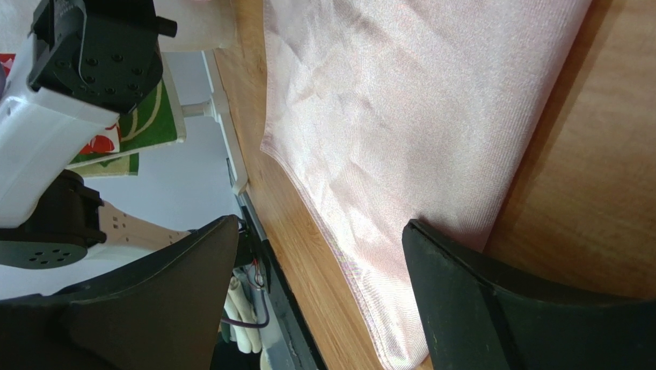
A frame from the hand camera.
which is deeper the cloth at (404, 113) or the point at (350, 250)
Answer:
The point at (350, 250) is deeper.
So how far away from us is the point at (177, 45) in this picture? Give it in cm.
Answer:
It's 40 cm away.
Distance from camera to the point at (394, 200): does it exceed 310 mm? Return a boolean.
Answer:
False
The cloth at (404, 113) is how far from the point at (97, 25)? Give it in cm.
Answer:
Looks like 17 cm.
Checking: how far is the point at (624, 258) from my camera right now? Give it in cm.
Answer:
Approximately 8 cm.
